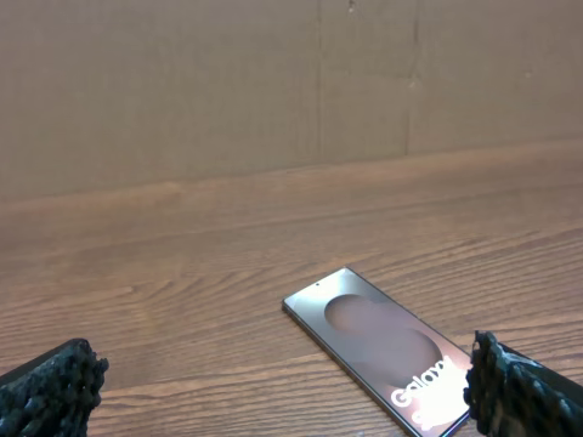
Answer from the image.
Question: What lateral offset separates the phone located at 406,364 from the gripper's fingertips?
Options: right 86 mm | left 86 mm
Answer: right 86 mm

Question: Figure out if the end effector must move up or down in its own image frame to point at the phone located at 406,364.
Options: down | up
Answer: down

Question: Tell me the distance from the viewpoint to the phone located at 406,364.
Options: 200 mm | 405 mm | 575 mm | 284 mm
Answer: 284 mm

